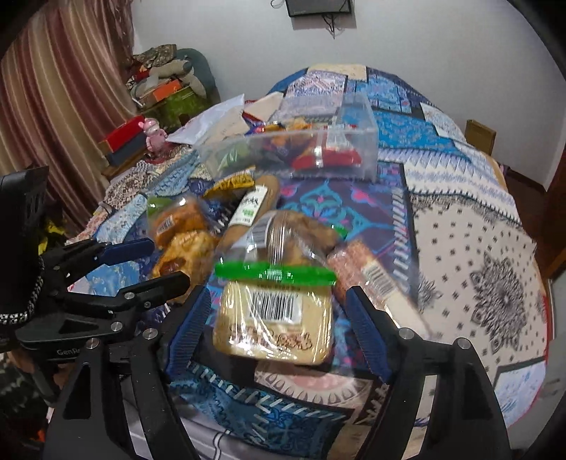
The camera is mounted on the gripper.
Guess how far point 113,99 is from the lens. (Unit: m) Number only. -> 1.141
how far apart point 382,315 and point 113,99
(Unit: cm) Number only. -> 206.8
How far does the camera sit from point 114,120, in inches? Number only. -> 48.1
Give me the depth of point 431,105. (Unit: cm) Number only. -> 45.5
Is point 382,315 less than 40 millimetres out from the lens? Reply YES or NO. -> NO
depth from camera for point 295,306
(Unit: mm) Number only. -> 124
